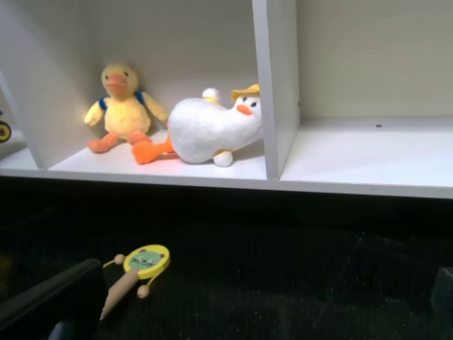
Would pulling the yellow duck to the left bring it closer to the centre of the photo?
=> no
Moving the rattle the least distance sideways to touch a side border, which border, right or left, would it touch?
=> left
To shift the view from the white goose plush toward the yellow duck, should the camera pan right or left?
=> left
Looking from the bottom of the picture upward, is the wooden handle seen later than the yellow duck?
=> no
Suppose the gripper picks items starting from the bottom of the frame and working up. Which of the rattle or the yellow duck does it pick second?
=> the yellow duck
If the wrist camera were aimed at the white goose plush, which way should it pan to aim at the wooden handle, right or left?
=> left
